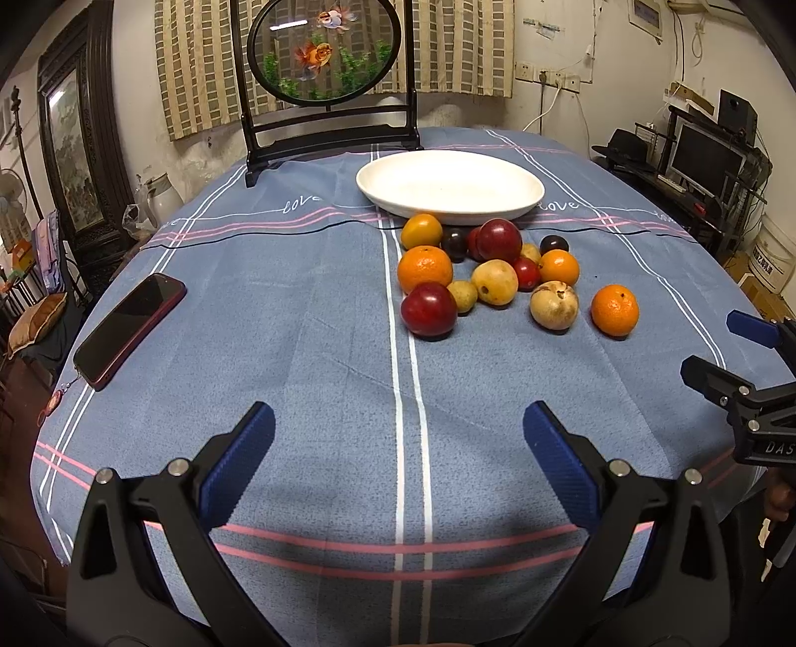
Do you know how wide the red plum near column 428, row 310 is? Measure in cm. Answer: I'd estimate 3.8 cm.
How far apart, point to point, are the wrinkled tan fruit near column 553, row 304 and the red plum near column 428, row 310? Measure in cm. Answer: Estimated: 9.5 cm.
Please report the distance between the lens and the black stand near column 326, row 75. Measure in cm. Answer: Roughly 44.8 cm.
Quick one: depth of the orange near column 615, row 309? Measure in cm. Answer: 19.7 cm, roughly.
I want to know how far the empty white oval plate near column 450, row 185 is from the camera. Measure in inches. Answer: It's 16.3 in away.
